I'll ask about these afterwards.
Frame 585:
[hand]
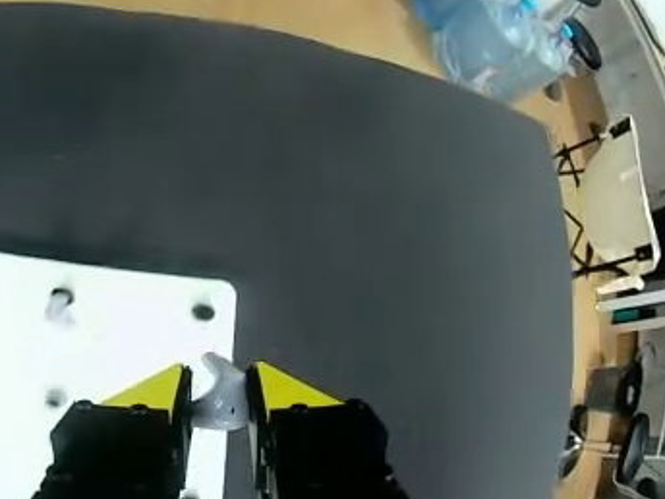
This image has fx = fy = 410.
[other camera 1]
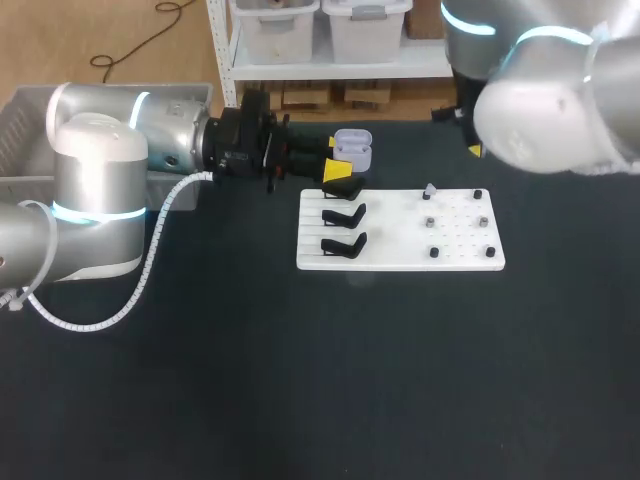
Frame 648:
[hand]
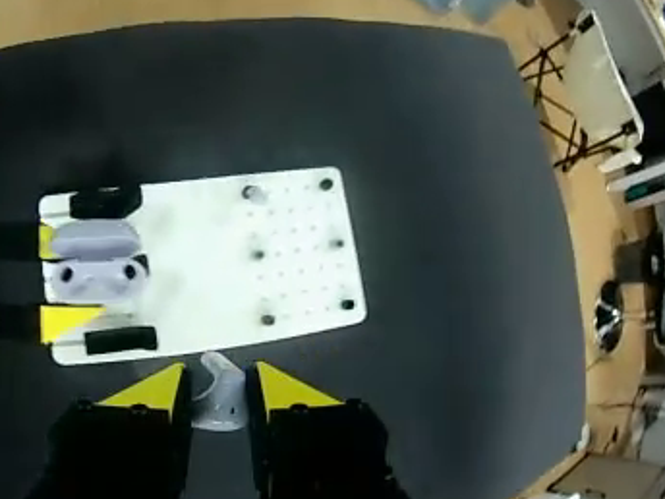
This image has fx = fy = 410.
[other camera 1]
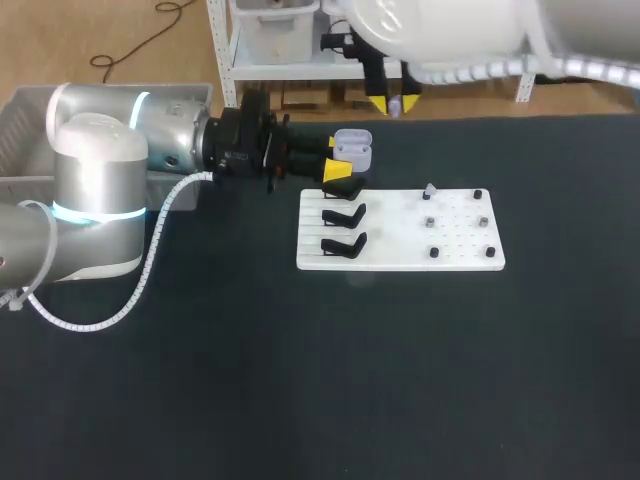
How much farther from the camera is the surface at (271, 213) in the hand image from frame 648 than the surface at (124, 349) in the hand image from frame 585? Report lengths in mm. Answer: 185 mm
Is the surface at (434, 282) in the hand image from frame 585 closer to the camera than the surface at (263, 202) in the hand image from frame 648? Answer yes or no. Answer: Yes
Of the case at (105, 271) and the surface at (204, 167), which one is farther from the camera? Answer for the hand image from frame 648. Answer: The surface at (204, 167)
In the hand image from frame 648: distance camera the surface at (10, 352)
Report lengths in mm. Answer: 276 mm
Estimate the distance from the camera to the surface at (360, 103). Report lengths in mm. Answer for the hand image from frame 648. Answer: 444 mm
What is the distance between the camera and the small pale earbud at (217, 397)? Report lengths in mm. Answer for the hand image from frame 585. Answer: 99 mm
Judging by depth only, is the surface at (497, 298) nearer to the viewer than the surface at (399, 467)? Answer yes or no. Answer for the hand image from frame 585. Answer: No
